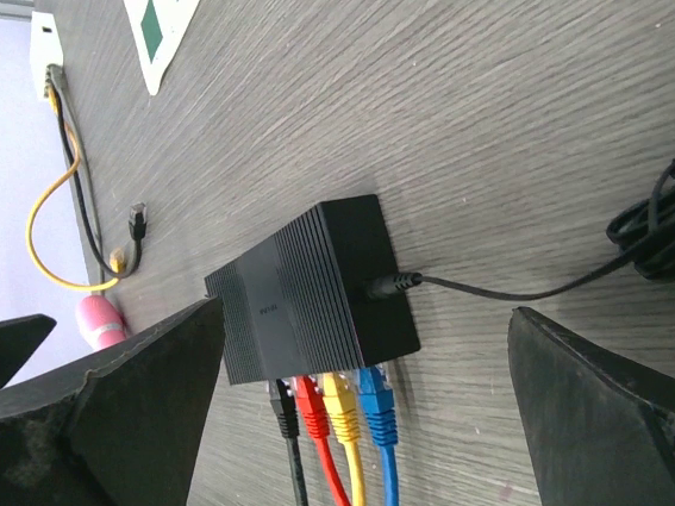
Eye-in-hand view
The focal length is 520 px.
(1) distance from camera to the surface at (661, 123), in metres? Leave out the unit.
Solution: 0.120
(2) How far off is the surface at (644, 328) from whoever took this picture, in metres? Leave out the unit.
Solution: 0.130
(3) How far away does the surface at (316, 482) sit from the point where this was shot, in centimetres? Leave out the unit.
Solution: 29.4
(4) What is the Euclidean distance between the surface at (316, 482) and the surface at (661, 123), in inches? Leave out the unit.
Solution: 10.1
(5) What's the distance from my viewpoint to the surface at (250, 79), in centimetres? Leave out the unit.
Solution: 28.5
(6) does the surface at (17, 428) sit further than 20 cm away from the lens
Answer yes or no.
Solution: No.
